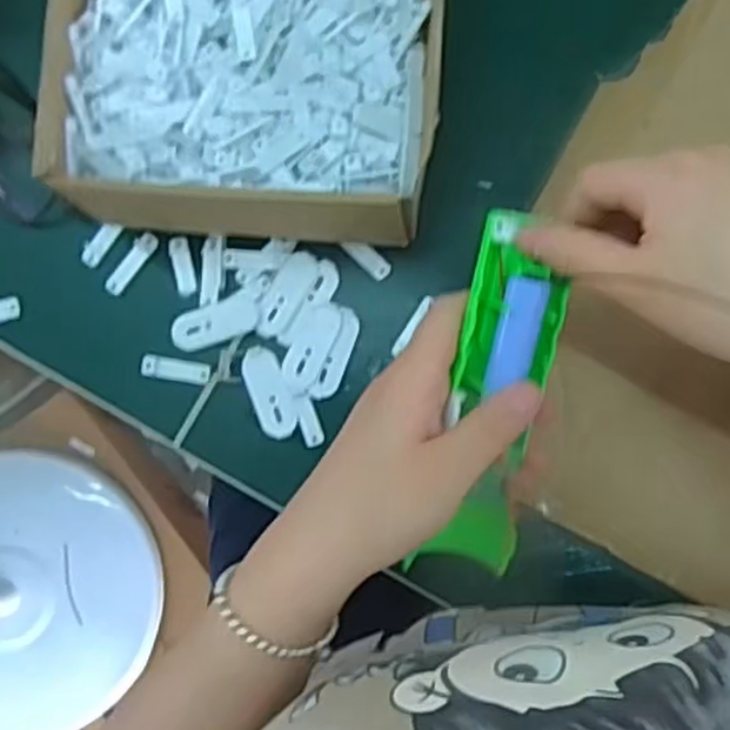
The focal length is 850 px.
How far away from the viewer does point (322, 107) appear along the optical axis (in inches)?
17.81

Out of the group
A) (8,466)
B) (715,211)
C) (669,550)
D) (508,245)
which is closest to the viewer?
(715,211)

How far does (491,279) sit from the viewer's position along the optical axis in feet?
1.164

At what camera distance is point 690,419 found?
0.438 meters

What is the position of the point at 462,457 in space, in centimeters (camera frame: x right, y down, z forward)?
(4.2, 3.9, 34.5)

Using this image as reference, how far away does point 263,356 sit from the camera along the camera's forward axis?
0.473m

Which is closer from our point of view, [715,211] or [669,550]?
[715,211]

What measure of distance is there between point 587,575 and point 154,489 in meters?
0.828

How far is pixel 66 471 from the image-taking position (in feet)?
3.736

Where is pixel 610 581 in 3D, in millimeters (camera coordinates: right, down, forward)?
(134, 117, 440)

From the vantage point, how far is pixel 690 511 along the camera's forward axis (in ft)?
1.431

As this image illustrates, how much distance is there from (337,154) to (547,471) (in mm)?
199

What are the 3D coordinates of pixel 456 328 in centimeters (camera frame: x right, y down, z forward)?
(4.1, -1.5, 35.9)

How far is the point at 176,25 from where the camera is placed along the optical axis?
1.472ft

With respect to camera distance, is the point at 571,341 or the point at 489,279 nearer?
the point at 489,279

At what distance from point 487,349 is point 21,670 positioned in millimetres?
934

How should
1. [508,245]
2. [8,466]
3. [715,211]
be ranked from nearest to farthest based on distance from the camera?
[715,211] → [508,245] → [8,466]

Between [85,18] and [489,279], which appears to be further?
[85,18]

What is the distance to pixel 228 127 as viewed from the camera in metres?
0.450

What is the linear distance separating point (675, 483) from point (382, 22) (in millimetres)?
289

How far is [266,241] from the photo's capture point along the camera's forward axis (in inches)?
18.82

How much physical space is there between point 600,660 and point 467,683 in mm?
49

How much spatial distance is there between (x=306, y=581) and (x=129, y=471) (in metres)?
0.867
